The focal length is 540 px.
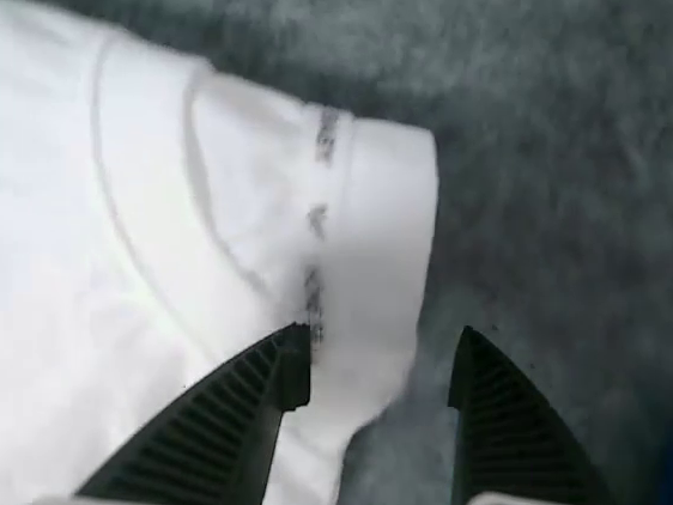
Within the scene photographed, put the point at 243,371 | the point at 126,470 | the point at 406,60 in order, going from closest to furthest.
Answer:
the point at 126,470 < the point at 243,371 < the point at 406,60

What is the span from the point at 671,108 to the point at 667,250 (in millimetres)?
36

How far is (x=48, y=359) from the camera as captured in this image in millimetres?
133

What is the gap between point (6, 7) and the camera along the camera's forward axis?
0.409 ft

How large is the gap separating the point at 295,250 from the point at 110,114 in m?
0.051

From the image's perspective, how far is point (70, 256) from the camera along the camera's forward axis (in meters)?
0.128

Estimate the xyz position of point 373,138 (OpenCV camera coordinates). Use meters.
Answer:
(0.008, -0.026, 0.124)

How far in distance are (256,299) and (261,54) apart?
0.192ft

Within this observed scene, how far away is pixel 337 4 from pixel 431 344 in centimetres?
8.8

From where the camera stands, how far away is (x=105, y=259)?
128 mm

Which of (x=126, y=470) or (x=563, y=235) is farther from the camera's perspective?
(x=563, y=235)

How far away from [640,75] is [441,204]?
57 millimetres

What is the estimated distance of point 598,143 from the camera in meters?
0.134

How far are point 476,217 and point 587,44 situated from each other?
49 mm

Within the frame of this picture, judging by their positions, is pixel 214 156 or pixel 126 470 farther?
pixel 214 156

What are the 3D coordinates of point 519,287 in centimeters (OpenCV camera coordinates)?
(4.8, 0.9, 14.0)

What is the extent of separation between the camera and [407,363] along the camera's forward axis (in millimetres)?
140

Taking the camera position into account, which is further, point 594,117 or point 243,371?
point 594,117

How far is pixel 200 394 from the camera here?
10.1 cm

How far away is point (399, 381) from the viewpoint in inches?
5.57

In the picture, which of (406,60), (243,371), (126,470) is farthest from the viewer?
(406,60)

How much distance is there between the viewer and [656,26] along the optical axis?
129 millimetres

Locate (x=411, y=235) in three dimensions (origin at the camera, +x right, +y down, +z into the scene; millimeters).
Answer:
(17, -4, 125)
